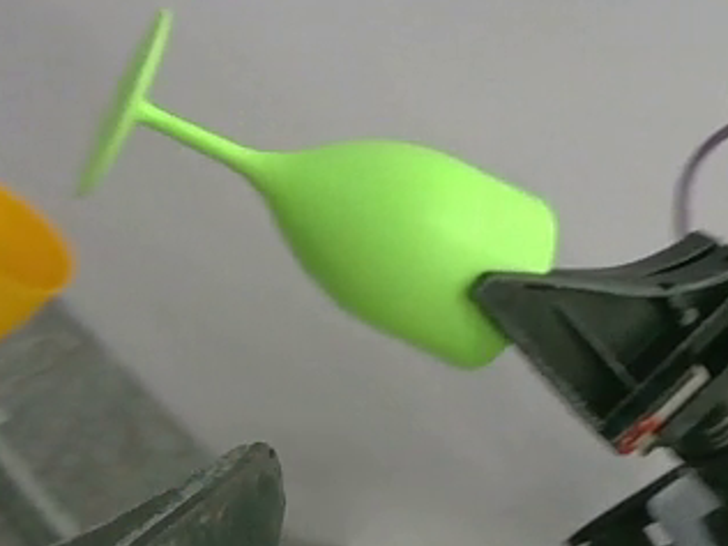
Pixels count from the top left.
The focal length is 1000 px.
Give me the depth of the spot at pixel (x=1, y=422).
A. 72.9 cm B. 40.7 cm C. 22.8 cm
A
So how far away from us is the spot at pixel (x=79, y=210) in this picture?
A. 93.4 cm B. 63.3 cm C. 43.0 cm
A
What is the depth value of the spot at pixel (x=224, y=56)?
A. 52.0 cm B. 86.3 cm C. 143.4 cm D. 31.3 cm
B
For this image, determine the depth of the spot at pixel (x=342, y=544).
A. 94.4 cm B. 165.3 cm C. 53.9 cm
A
